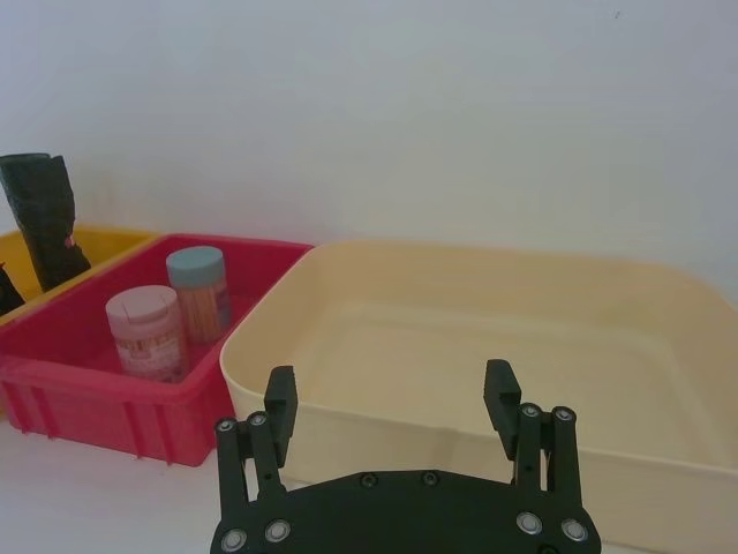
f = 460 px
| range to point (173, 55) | 465 millimetres. |
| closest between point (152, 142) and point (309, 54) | Point (309, 54). |
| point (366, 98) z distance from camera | 433 millimetres. |
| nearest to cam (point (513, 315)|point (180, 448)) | Point (180, 448). |
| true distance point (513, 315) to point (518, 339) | 32 millimetres. |
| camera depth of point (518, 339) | 431 millimetres. |
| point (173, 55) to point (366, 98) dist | 211 millimetres. |
